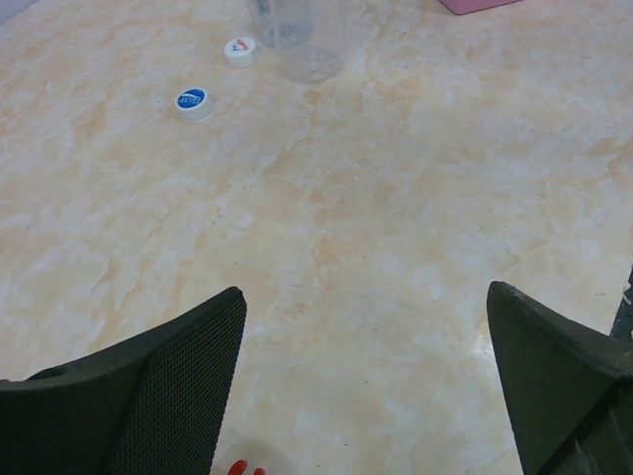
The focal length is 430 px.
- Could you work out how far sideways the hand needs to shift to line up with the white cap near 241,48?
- left 12.0 cm
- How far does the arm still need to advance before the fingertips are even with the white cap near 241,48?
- 31.7 cm
